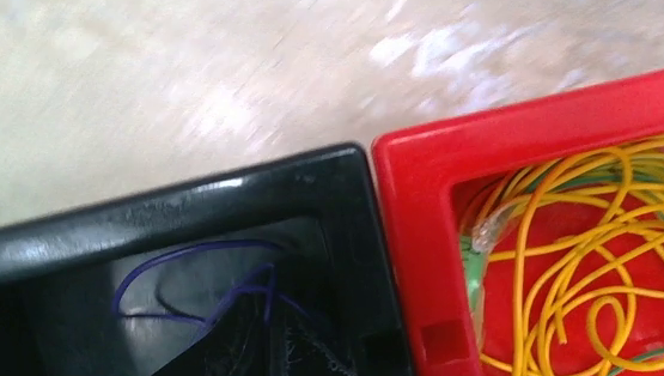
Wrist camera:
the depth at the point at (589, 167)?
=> ~14.3 cm
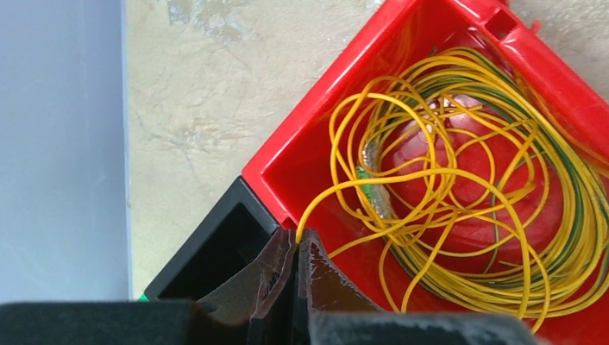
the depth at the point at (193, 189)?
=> ~31.1 cm
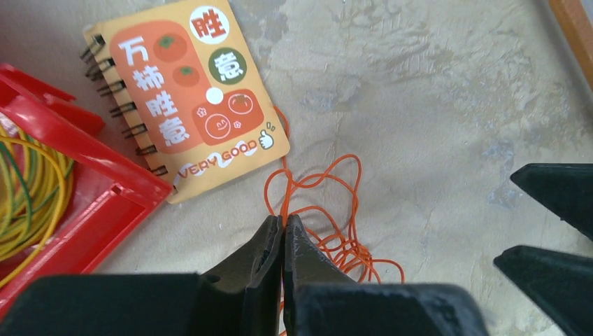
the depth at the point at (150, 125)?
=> ~16.6 cm
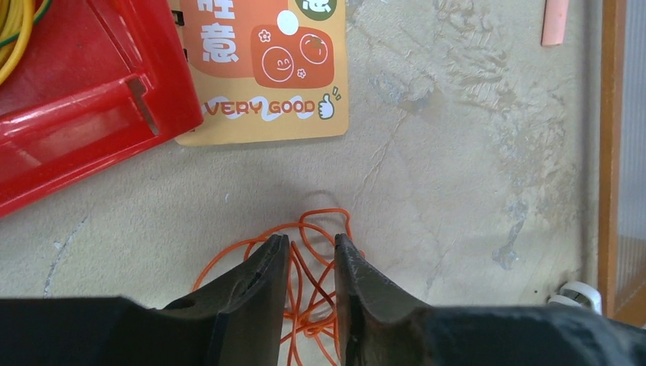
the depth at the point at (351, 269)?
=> ~9.8 cm
